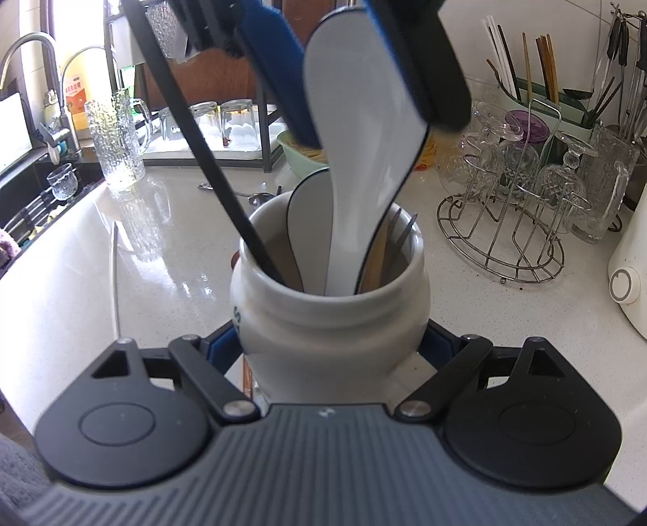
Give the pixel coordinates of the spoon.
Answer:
(364, 162)

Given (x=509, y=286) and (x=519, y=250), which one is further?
(x=519, y=250)

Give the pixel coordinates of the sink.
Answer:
[37, 194]

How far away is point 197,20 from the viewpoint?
0.227 ft

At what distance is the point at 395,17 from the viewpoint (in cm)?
4.1

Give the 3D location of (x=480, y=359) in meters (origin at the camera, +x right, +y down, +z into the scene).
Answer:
(0.043, 0.030, 0.072)

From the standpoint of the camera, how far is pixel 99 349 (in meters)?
0.191

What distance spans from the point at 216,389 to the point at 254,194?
1.055ft

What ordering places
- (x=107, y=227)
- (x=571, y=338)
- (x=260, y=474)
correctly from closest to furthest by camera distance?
1. (x=260, y=474)
2. (x=571, y=338)
3. (x=107, y=227)

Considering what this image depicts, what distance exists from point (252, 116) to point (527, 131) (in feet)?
1.273

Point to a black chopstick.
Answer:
(202, 154)

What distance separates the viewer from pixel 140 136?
432 mm

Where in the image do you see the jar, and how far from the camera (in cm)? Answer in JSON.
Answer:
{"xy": [330, 312], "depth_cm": 7.8}

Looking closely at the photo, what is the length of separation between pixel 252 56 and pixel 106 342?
0.249 metres

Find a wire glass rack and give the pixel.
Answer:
(506, 227)

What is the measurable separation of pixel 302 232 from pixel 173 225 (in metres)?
0.281

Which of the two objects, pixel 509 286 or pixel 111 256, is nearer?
pixel 509 286

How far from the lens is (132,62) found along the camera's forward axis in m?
0.336

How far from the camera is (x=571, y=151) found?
0.234m

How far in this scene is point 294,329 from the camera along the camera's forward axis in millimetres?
82

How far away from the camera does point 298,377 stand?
0.283 feet

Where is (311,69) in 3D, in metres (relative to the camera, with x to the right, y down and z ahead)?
(-0.005, -0.053, 0.076)
